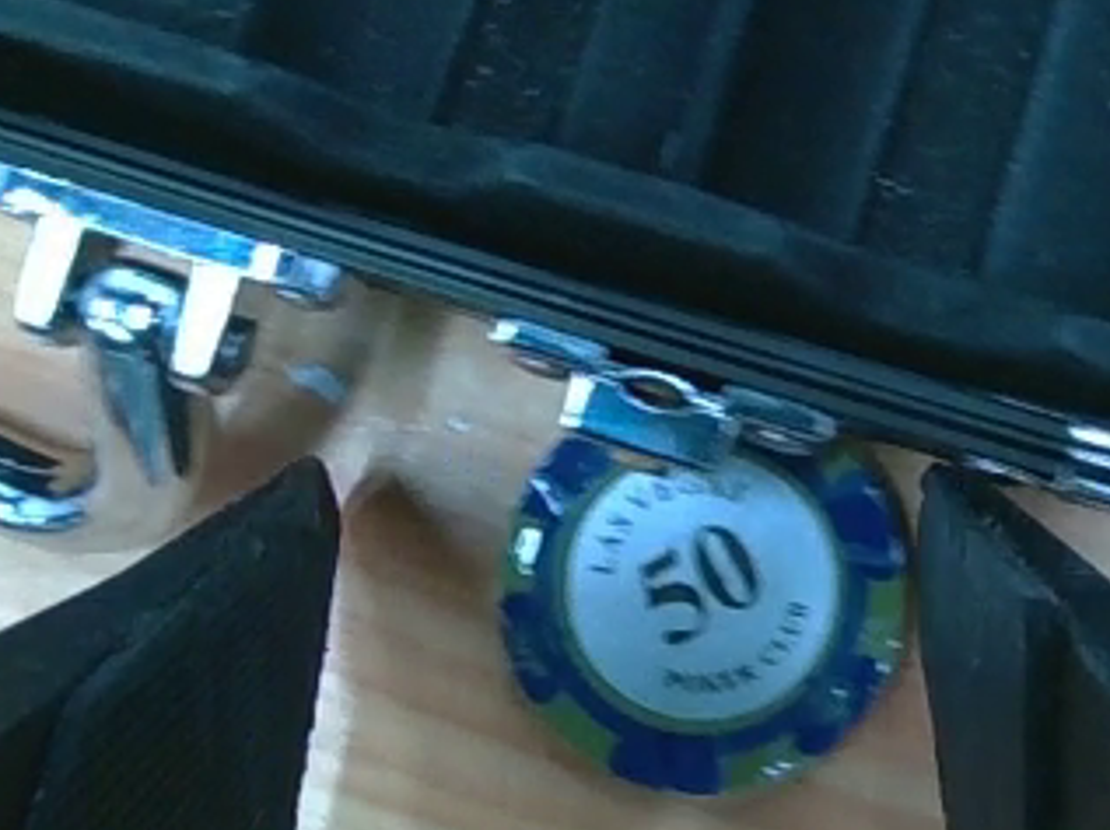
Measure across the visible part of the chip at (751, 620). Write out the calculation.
Physical size: about 3.9 cm
Edges: (502, 611), (904, 627)
Size in the image = sqrt((904 - 502)^2 + (627 - 611)^2) = 402 px
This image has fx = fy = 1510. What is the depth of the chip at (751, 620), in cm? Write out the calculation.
Depth = focal length * physical size / size in the image = 1510 * 3.9 / 402 = 14.6 cm
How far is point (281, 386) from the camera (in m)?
0.159
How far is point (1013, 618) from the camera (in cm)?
10.9
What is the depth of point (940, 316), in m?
0.120
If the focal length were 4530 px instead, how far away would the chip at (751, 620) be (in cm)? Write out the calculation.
Depth = focal length * physical size / size in the image = 4530 * 3.9 / 402 = 43.9 cm
